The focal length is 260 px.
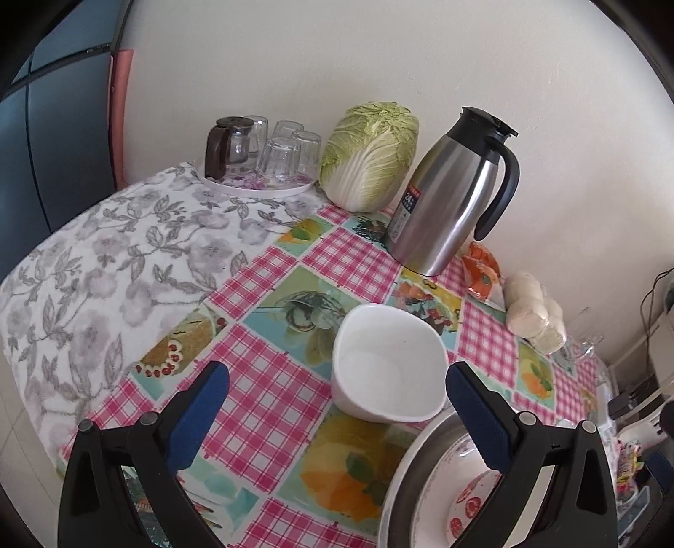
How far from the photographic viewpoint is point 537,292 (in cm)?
36.6

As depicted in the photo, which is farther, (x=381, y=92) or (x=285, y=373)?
(x=381, y=92)

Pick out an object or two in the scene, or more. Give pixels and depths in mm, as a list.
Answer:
- pale green napa cabbage (371, 156): 357 mm
- black handle (510, 177): 238 mm
- counter (270, 392): 220 mm
- small plain white ceramic bowl (390, 371): 268 mm

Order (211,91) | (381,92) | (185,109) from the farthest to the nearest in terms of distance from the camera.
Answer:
(185,109)
(211,91)
(381,92)

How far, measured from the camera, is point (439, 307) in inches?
14.41

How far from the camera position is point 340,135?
365 mm

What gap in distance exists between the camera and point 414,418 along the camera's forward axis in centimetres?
17.7

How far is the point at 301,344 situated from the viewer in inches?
10.43

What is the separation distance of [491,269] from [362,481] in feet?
1.328

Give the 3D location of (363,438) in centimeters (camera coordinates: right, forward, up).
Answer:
(2.6, 21.5, -14.0)

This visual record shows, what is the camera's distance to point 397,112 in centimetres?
32.6

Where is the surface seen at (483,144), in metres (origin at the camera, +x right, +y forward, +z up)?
(0.197, 0.265, 0.194)

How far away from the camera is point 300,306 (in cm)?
29.8

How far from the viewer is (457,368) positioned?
0.324 feet

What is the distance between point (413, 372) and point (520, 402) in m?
0.213

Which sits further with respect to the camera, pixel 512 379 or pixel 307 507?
pixel 512 379

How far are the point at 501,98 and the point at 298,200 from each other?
0.466m

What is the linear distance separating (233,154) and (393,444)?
532mm
